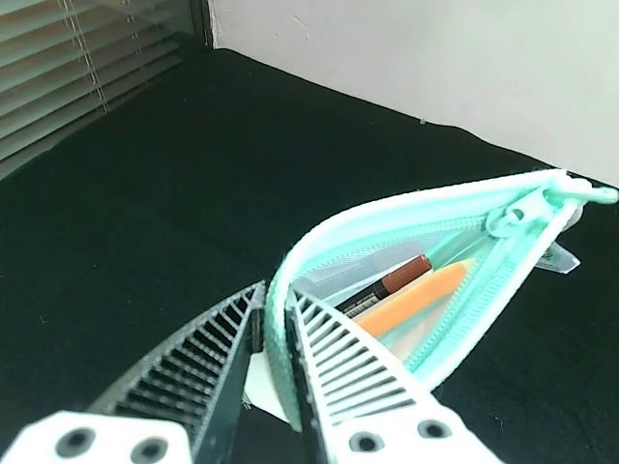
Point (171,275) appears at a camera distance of 39.0 centimeters.
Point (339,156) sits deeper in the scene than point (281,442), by 21.4 centimeters.
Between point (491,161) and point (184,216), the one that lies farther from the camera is point (491,161).
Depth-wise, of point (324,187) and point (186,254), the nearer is point (186,254).
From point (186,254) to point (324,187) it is 16.8 centimeters.
